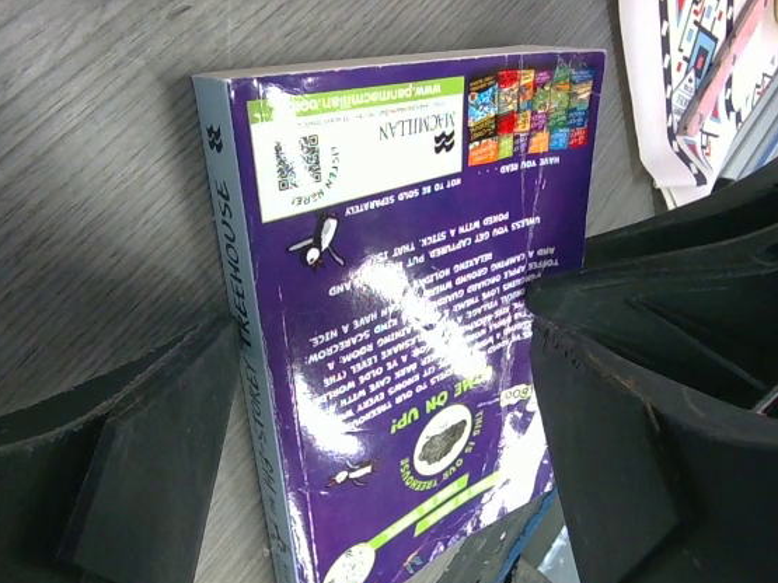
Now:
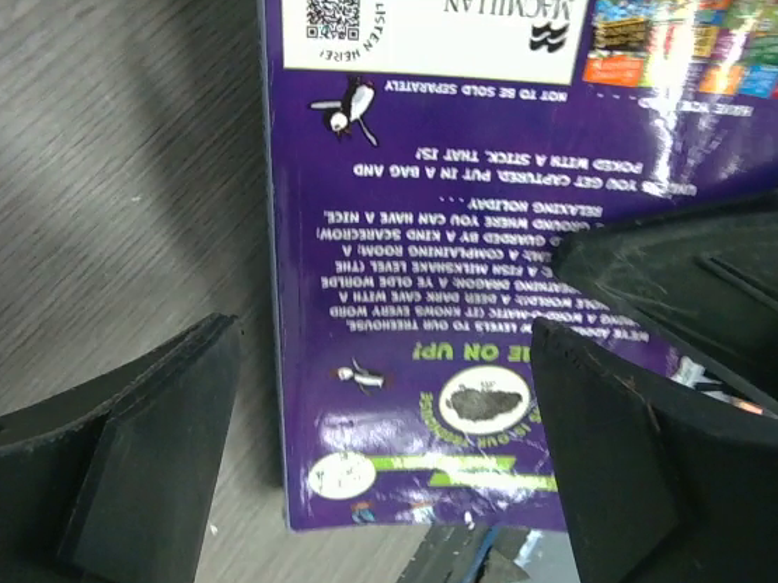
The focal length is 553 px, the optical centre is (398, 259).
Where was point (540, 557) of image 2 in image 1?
[561, 563]
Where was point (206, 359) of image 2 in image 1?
on the gripper
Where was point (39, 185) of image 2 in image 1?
[119, 204]
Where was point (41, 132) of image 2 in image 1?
[124, 146]
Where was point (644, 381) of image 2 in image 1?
on the gripper
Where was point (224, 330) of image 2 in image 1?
on the gripper
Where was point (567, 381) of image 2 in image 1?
on the gripper
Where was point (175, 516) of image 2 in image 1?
on the gripper
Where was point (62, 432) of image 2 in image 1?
on the gripper
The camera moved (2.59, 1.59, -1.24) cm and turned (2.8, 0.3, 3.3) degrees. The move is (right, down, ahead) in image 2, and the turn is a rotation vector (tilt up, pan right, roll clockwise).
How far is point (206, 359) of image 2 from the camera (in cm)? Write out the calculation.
Match in image 1: it moves with the camera, so can't triangulate
Depth by eye ≈ 11.8 cm
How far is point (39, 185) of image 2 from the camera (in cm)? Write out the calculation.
Match in image 1: (119, 204)
Lens distortion: small
Without the rotation = (119, 204) rotated by (-2.8, -0.3, -3.3) degrees = (114, 247)
Shift in x = 114 - 39 = 75 px
Pixels from centre = 114 - 398 = -284 px
Depth = (focal length · move right - pixels from centre · move ahead) / shift = (553 · 2.59 - (-284) · (-1.24)) / 75 = (1432.27 - 352.16) / 75 = 1080.11 / 75 = 14.4 cm
